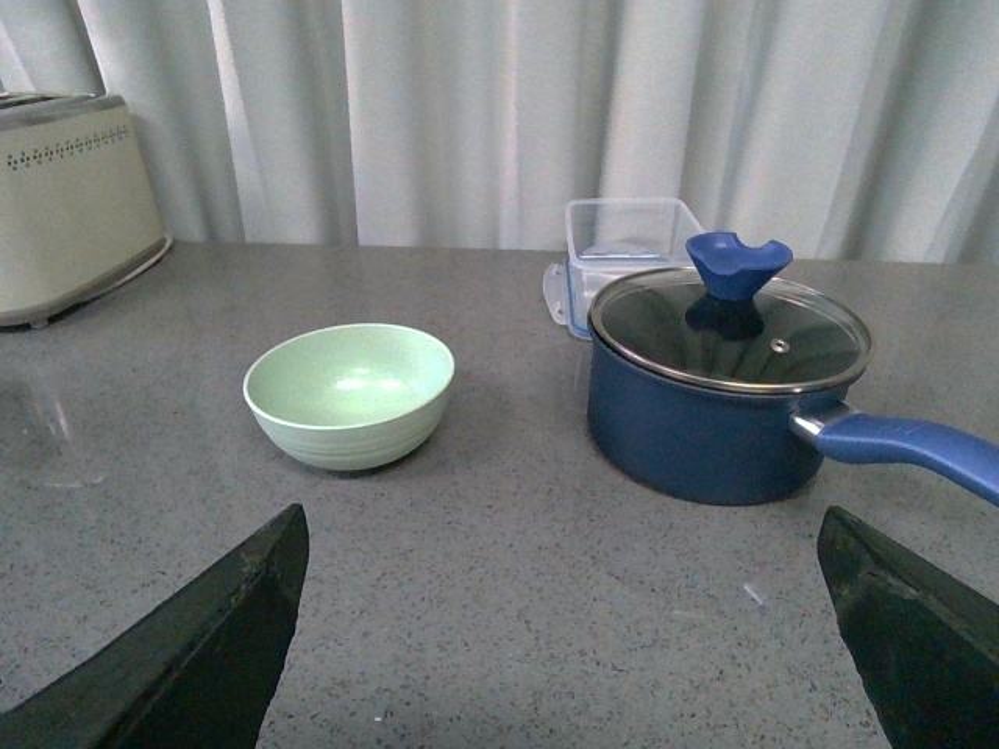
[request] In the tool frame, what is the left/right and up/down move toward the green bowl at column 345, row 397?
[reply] 12.3 cm to the left and 17.0 cm down
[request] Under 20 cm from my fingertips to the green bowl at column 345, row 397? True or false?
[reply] false
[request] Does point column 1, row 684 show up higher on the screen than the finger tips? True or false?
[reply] false
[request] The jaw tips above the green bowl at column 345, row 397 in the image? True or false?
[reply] false
